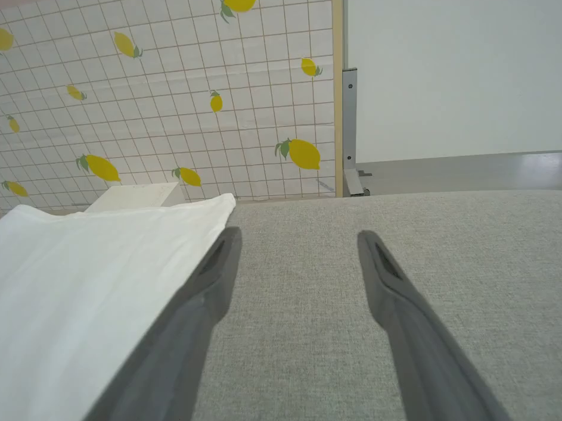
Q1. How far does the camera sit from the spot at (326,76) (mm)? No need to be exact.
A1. It's 666 mm away.

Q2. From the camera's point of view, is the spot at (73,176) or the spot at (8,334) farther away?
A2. the spot at (73,176)

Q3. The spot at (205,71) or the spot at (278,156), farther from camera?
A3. I'd go with the spot at (278,156).

